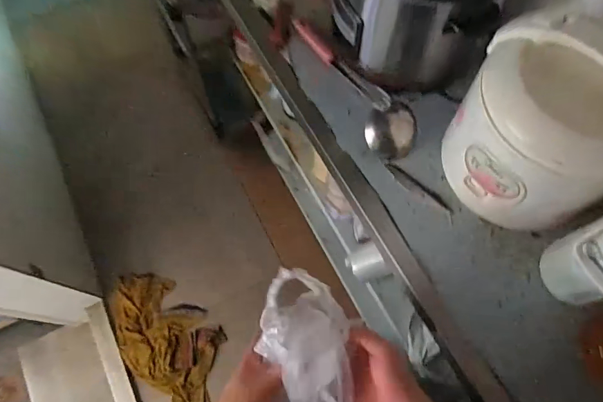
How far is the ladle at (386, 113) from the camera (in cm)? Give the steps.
Endpoints: (300, 20), (389, 161)
True size ≈ 28.7 cm
Apparent size = √((389 − 300)² + (161 − 20)²) = 167 px
Focal length ≈ 390 px
Depth = focal length × true size / apparent size = 390 × 28.7 / 167 = 67.0 cm
